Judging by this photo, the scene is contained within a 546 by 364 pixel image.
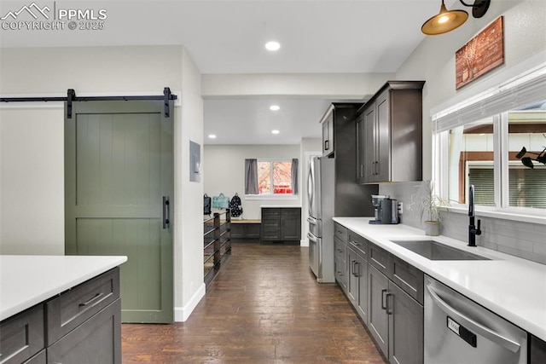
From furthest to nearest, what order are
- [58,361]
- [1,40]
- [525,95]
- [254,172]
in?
[254,172] → [1,40] → [525,95] → [58,361]

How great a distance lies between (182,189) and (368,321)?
2.09m

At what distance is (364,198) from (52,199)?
3.70m

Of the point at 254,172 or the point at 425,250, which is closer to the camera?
the point at 425,250

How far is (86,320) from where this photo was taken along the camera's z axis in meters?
1.30

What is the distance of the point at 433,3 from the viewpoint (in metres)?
2.16

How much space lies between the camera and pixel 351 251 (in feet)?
10.2

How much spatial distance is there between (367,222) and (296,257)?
2.44 m

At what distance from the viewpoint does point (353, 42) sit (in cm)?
272

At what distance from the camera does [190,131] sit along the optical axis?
3.08 m

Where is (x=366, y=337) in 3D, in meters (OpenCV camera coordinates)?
(0.82, 1.37, 2.52)

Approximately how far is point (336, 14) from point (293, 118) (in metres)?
2.79

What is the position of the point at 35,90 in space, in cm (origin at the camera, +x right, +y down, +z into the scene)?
(-236, -91, 283)

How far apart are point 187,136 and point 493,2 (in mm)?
2645

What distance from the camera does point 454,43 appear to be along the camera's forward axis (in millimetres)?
2244

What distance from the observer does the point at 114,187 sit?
279 centimetres

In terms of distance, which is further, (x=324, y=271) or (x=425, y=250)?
(x=324, y=271)

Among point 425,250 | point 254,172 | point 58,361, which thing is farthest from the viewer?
point 254,172

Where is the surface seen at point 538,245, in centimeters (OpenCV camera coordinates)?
(139, 33, 150)

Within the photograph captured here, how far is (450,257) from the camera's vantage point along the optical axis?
2.02 meters

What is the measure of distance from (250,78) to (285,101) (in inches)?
30.1

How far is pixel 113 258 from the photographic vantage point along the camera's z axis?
159 cm

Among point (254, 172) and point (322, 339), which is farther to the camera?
point (254, 172)
